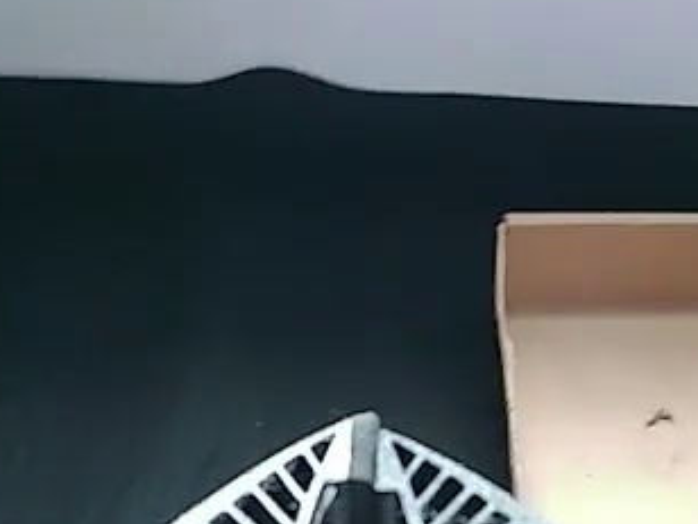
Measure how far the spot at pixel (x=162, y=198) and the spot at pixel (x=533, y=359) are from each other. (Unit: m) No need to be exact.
0.17
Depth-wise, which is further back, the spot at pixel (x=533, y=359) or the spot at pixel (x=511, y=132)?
spot at pixel (x=511, y=132)
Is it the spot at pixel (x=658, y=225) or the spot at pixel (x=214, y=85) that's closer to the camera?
spot at pixel (x=658, y=225)
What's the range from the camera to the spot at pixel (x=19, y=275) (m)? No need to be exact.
0.41
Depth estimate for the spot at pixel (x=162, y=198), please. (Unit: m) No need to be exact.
0.44
